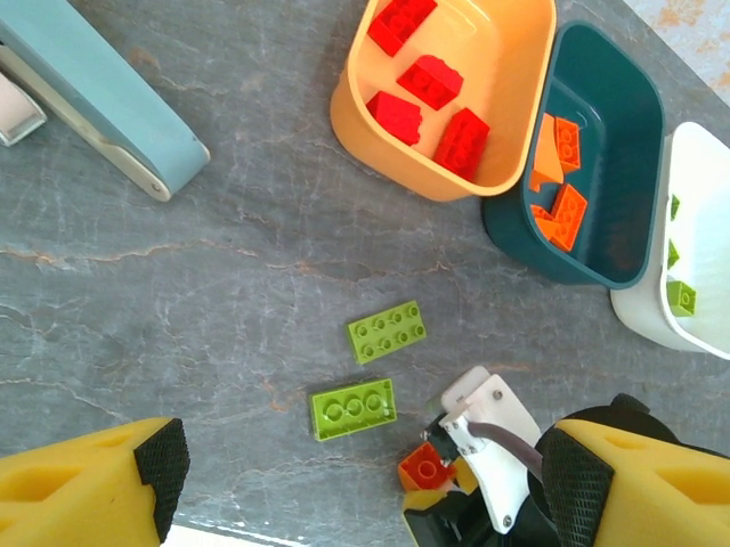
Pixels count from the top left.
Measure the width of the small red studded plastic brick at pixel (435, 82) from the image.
Somewhere near 4.5 centimetres.
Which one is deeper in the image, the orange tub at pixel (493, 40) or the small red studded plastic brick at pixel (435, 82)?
That would be the orange tub.
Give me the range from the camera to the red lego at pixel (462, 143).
Looks like 39.1 centimetres.
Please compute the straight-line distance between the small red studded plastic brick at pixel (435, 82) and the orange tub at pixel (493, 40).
Close to 12.4 centimetres.
